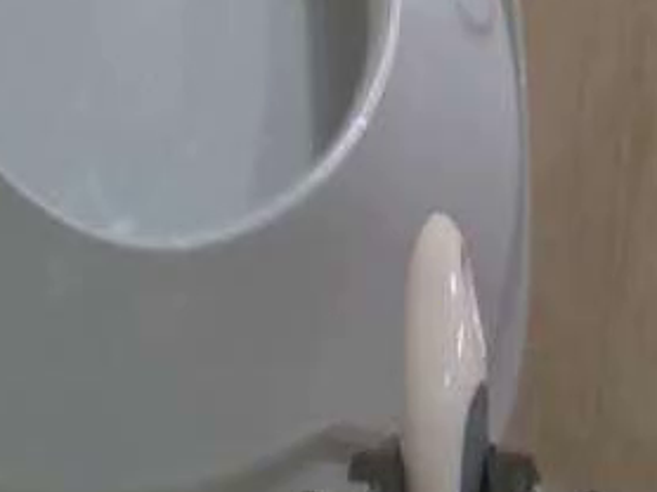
camera range to the surface at [393, 15] (mm) = 319
the surface at [622, 199] camera range (mm) = 665
range to the handle located at [440, 334] (mm) = 182
nearest pick (the surface at [584, 100], the surface at [348, 20]) = surface at [348, 20]
dist the handle located at [440, 334] to the surface at [348, 20] (mm) = 195
